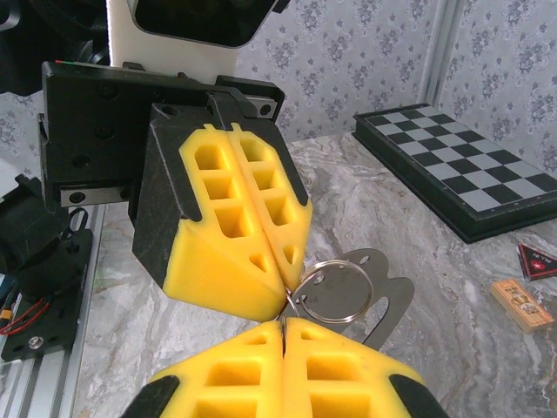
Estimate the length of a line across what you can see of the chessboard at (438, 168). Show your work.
True size ≈ 36.1 cm
Endpoints: (356, 120), (533, 223)
Size in pixels = sqrt((533 - 356)^2 + (223 - 120)^2) = 205 px
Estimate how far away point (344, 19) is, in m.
0.66
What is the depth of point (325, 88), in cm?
73.1
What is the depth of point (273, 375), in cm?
6.4
